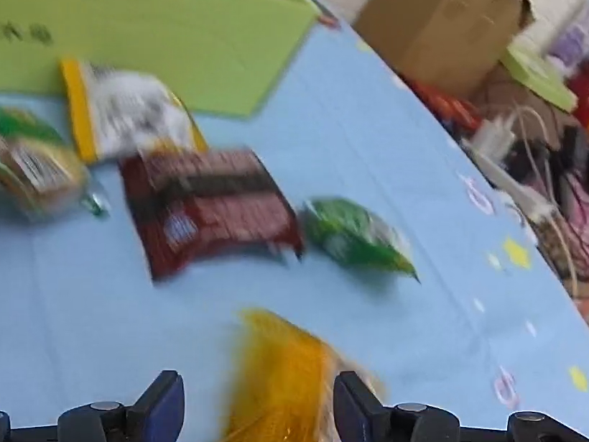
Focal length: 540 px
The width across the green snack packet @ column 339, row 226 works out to 3.3 centimeters.
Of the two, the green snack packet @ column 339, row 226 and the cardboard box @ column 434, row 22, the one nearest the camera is the green snack packet.
